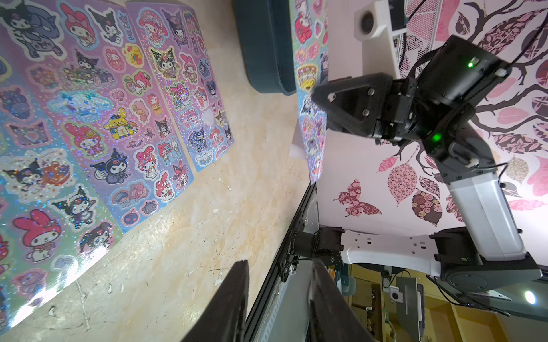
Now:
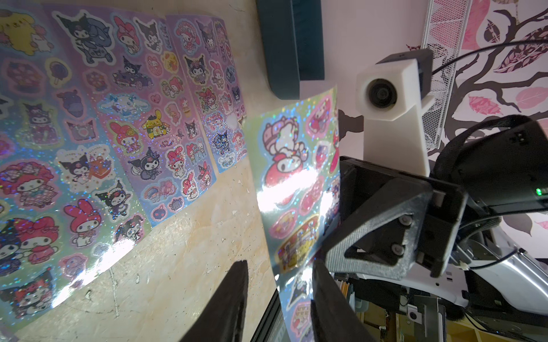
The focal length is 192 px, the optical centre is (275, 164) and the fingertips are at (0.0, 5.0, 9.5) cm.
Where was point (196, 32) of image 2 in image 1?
[162, 22]
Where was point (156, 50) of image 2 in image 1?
[116, 42]
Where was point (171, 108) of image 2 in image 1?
[137, 105]
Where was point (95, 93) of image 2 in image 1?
[44, 91]
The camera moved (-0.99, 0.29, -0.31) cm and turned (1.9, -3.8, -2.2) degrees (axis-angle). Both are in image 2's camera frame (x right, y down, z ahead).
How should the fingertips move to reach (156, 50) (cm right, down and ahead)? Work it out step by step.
Same point in image 1: (116, 42)
Lens distortion: small
Corrected for the turn = (116, 42) rotated by (-1.9, 3.8, 2.2) degrees = (143, 51)
Parallax in x = 143 - 156 = -13 px
Pixels from centre = 143 - 275 = -132 px
Depth = (focal length * move right - pixels from centre * move ahead) / parallax = (192 * (-0.99) - (-132) * (-0.31)) / (-13) = (-190.08 - 40.92) / (-13) = -231 / (-13) = 17.8 cm
Right of the camera: about -11.1 cm
Down from the camera: about -9.9 cm
From the fingertips = (right, down, depth) - fingertips = (-11.1, -9.9, 17.8) - (0.0, 5.0, 9.5) = (-11.1, -14.9, 8.3) cm
Between the fingers? no
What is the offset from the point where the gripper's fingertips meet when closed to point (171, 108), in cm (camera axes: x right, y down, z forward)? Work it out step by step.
Same point in image 1: (137, 105)
Lens distortion: small
Corrected for the turn = (137, 105) rotated by (-1.9, 3.8, 2.2) degrees = (159, 110)
Parallax in x = 159 - 171 = -12 px
Pixels from centre = 159 - 275 = -116 px
Depth = (focal length * move right - pixels from centre * move ahead) / parallax = (192 * (-0.99) - (-116) * (-0.31)) / (-12) = (-190.08 - 35.96) / (-12) = -226.04 / (-12) = 18.8 cm
Right of the camera: about -10.3 cm
Down from the camera: about -5.2 cm
From the fingertips = (right, down, depth) - fingertips = (-10.3, -5.2, 18.8) - (0.0, 5.0, 9.5) = (-10.3, -10.2, 9.3) cm
Between the fingers? no
